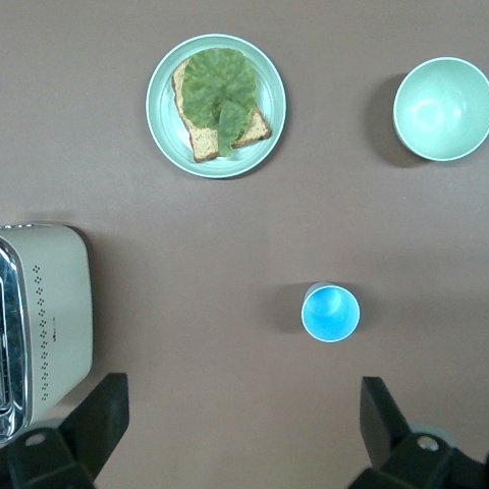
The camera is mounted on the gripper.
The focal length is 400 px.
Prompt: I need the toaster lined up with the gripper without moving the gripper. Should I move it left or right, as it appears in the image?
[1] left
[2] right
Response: 2

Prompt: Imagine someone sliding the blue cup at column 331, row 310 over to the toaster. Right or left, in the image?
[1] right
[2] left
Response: 2

